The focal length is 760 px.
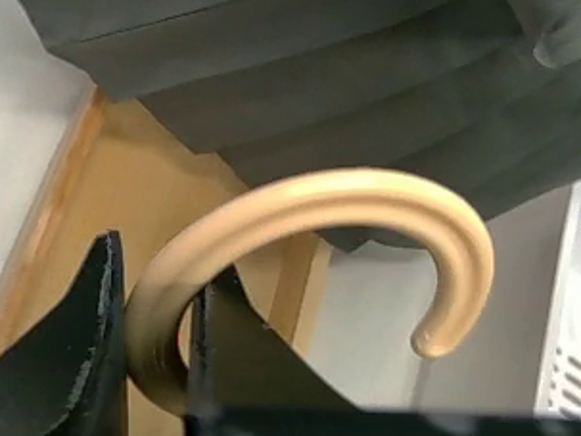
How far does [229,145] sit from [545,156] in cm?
22.2

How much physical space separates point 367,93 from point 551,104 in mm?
115

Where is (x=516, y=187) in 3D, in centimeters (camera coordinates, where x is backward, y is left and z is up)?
(-58.6, -16.7, 2.4)

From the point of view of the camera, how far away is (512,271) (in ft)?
2.220

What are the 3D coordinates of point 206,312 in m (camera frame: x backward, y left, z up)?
(-0.104, 0.012, -0.013)

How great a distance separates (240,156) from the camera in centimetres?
59.7

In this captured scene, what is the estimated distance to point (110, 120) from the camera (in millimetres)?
606

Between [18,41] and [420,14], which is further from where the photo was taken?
[18,41]

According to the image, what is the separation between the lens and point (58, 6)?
0.409m

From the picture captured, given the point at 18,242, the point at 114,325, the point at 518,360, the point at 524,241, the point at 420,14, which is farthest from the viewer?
the point at 524,241

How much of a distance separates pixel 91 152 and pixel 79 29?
16.3 cm

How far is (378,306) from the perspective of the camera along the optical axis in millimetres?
722

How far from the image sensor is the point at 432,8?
1.300 feet

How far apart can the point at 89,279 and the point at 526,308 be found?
1.858ft

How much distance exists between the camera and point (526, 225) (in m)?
0.694

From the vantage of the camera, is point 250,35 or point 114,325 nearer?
point 114,325

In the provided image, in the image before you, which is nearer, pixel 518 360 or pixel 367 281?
pixel 518 360

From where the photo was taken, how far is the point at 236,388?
7.9 cm

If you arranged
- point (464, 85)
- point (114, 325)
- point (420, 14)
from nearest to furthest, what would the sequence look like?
point (114, 325) < point (420, 14) < point (464, 85)

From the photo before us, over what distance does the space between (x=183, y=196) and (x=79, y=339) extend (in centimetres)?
54.0

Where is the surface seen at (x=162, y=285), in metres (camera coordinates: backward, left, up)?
(-0.113, 0.019, -0.010)

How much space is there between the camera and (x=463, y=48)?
43.7cm
